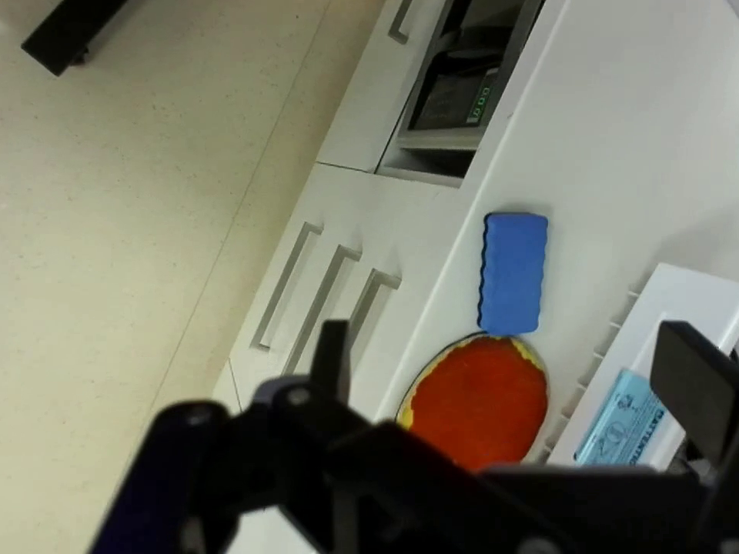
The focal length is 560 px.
depth of the paddle located at column 479, row 404 (cm) = 52
farther-by the spot at pixel column 383, row 83 vs the spot at pixel column 561, row 48 (cm) = 53
Euclidean the spot at pixel column 688, row 361–the paddle located at column 479, row 404 (cm) = 39
closer: the spot at pixel column 688, row 361 or the spot at pixel column 379, row 29 = spot at pixel column 688, row 361
the spot at pixel column 379, row 29 to the spot at pixel column 643, row 81 straight line (cm) = 81
